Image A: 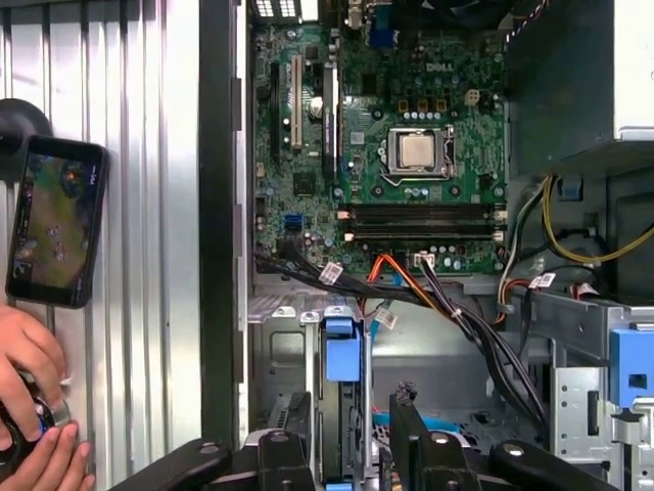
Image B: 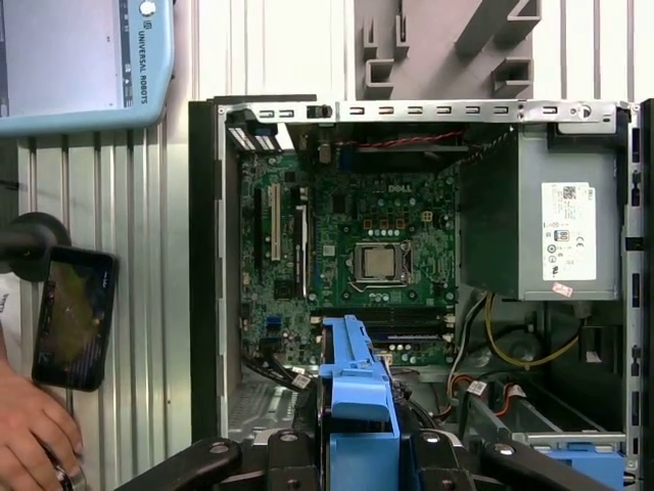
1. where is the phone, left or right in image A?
left
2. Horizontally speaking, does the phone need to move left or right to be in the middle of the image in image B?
right
